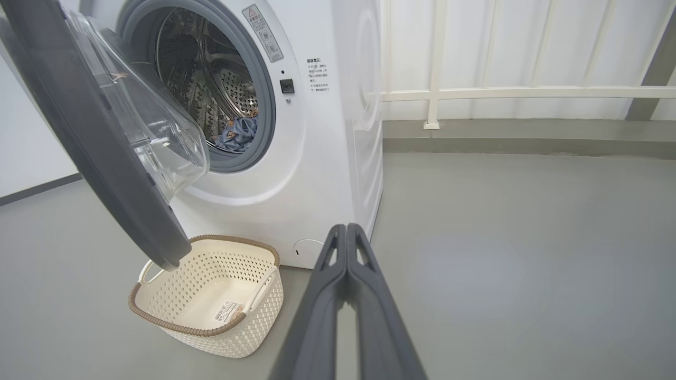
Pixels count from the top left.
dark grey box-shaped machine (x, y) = can't see any dark grey box-shaped machine
white railing (x, y) = x=528, y=92
